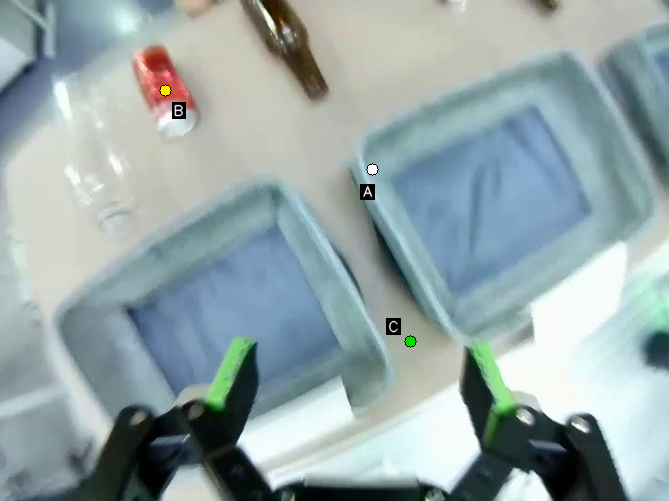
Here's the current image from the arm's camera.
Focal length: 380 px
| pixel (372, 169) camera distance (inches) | 15.1 |
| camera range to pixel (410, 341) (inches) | 15.9 |
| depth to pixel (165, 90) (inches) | 15.1 |
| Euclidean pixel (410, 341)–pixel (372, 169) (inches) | 7.5 |
